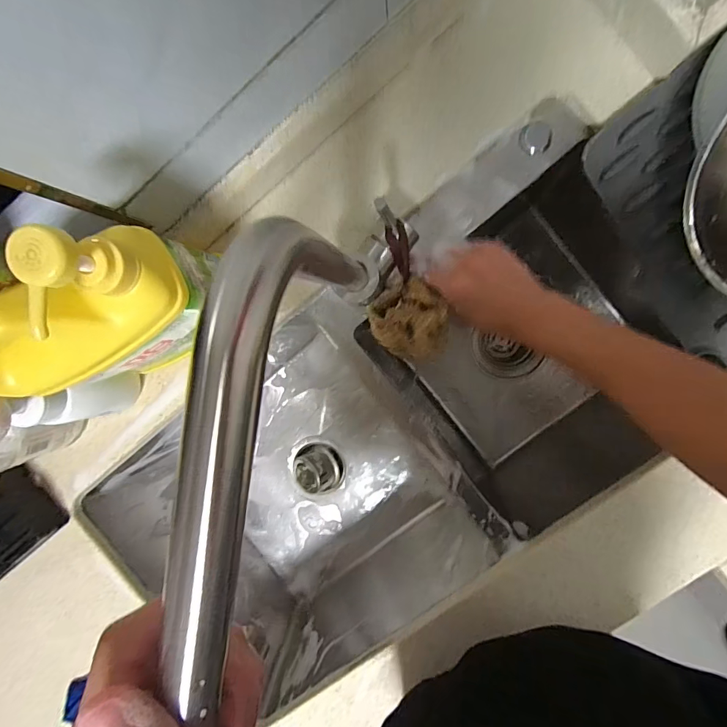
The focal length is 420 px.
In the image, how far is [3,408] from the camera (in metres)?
0.31

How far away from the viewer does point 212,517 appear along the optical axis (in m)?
0.13

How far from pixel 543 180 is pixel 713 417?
405 millimetres

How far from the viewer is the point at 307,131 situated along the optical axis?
38.2 cm

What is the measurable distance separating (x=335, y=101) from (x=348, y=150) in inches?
1.92

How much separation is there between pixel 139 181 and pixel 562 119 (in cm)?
38.6

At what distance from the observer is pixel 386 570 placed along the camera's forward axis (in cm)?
68.3

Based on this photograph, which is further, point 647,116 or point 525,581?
point 525,581

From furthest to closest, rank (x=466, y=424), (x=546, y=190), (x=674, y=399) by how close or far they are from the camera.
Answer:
(x=466, y=424) → (x=546, y=190) → (x=674, y=399)

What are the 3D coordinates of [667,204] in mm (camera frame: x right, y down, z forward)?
(278, -146, 380)

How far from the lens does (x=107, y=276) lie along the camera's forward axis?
0.764 ft

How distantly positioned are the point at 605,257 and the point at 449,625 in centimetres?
51.2

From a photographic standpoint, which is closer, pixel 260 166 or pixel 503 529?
pixel 260 166

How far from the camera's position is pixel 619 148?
0.39 meters

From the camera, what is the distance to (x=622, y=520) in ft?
1.41

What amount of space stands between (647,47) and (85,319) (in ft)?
1.64

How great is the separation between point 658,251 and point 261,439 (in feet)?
1.92

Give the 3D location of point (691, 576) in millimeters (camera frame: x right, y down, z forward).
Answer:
(339, 221, 432)

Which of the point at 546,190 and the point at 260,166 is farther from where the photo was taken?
the point at 546,190

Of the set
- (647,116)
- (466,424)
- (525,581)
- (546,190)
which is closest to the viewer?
(647,116)

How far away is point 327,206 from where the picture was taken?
1.389ft

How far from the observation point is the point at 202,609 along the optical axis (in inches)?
5.45

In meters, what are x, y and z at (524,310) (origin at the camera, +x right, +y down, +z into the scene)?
(0.138, -0.046, 0.357)
